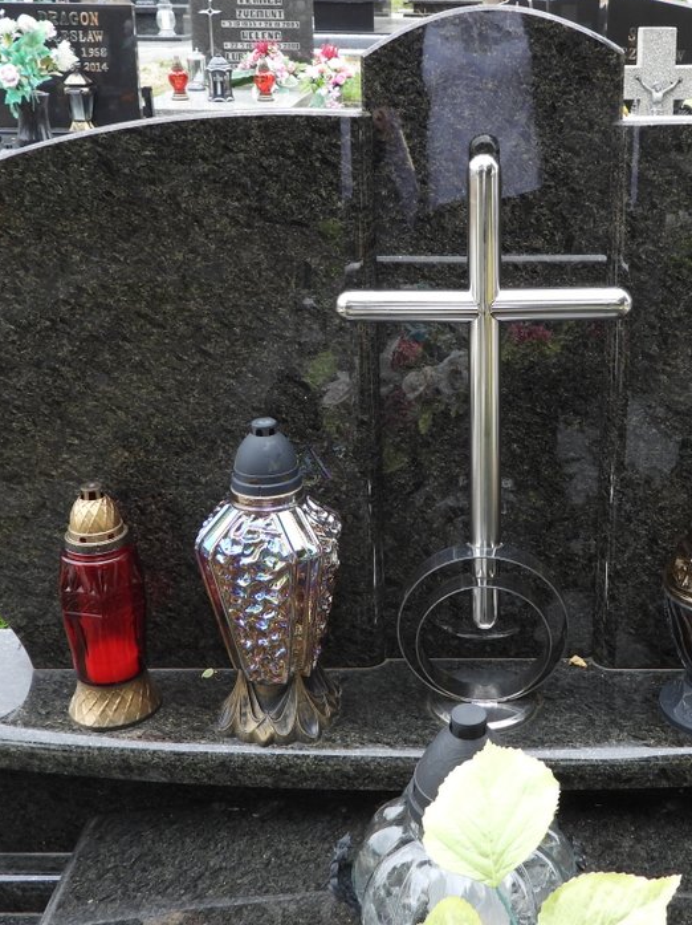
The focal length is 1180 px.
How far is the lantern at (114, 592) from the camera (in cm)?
150.7
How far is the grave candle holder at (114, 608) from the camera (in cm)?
150.7
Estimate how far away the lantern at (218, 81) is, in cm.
680.0
